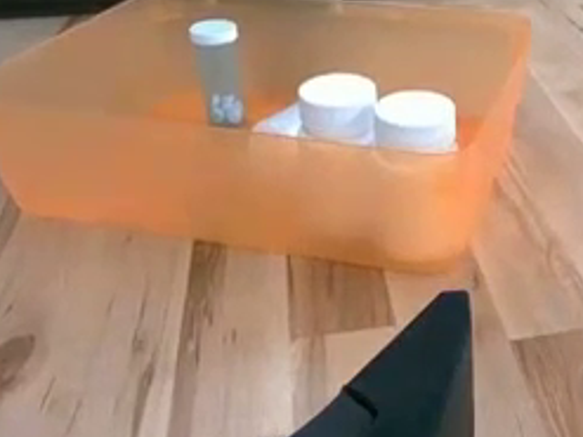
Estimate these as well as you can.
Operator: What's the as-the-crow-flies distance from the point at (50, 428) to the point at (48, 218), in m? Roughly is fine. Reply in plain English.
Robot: Going straight from the point at (50, 428) to the point at (48, 218) covers 0.15 m.
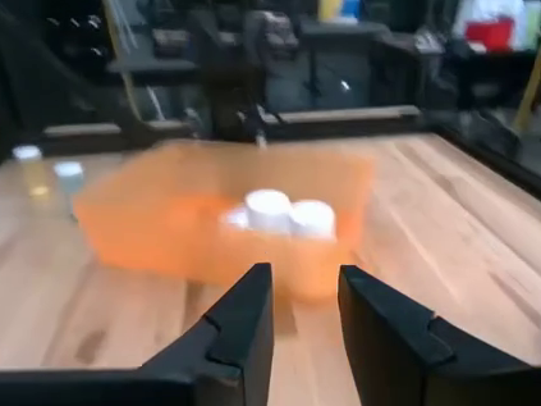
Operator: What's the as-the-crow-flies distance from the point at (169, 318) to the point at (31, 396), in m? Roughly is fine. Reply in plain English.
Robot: Going straight from the point at (169, 318) to the point at (31, 396) covers 0.30 m.
